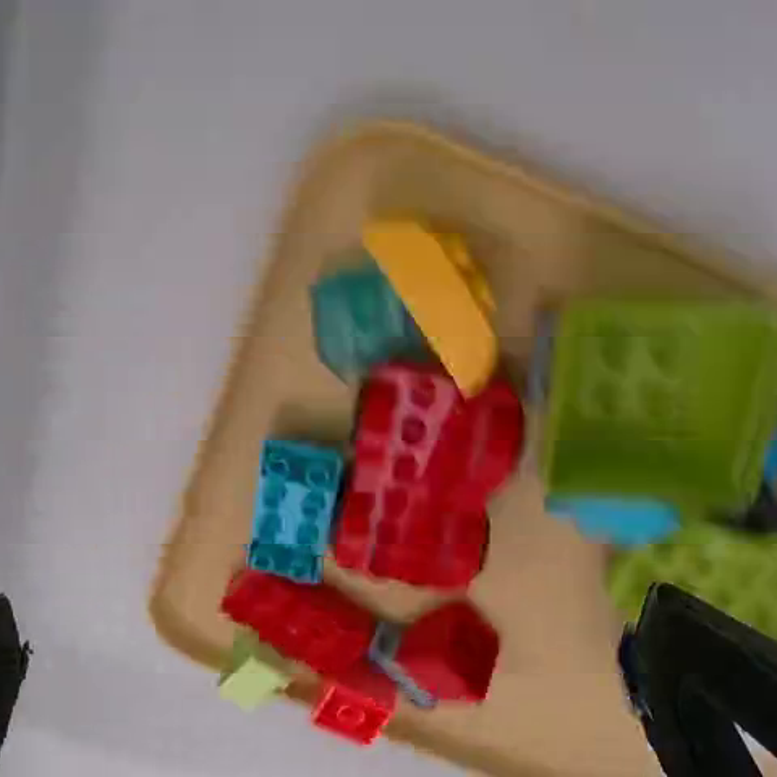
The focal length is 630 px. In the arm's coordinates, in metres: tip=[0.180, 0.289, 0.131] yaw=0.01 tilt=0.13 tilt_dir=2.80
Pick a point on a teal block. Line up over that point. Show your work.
Teal block: pixel (365, 321)
Where the gripper would land: (374, 334)
Error right in the image: about -0.003 m
Error up in the image: about 0.004 m
Image right, in the arm's axes = (cos(yaw), sin(yaw)) = (cos(0.01), sin(0.01)) = (1.000, 0.010)
Image up, in the arm's axes = (-sin(yaw), cos(yaw)) = (-0.010, 1.000)
Move = error right * image right + error up * image up = -0.003 * (1.000, 0.010) + 0.004 * (-0.010, 1.000) = (-0.003, 0.004) m
Target = tip + move = (0.180, 0.289) + (-0.003, 0.004) = (0.177, 0.293) m
Distance to move = sqrt((-0.003)^2 + 0.004^2) = 0.005 m
Lined up before moving (within 0.02 m)? 0.005 < 0.02, so yes
